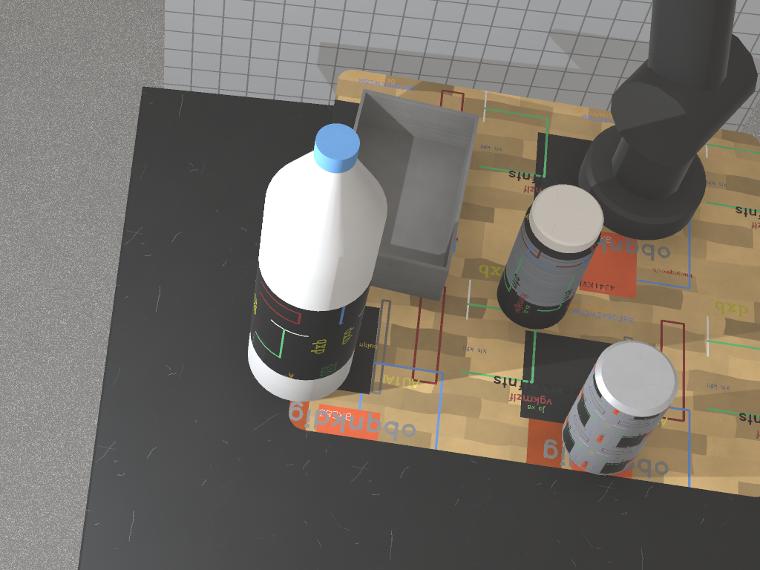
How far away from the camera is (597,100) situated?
1973 mm

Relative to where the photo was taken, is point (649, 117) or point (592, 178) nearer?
point (649, 117)

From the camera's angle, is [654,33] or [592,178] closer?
[654,33]

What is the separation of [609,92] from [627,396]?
0.836m

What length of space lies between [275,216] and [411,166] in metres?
0.347

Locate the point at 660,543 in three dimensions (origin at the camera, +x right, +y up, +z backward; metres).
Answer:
(0.229, -0.211, -1.271)

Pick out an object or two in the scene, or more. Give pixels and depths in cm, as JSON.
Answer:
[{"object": "bin", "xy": [415, 186], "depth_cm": 141.2}, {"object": "bottle", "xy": [315, 268], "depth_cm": 110.7}]

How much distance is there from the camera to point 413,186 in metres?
1.412

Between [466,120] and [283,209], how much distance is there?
1.180 feet

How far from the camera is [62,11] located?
265.1 centimetres

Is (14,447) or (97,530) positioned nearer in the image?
(97,530)

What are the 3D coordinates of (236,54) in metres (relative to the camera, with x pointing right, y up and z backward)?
(-0.176, 0.283, -1.915)

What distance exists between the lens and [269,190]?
1112 millimetres

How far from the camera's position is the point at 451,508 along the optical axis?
1263 mm

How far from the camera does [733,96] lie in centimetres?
129.4

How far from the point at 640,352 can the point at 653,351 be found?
1.1cm

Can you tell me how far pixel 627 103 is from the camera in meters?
1.300

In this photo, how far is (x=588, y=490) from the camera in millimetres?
1286
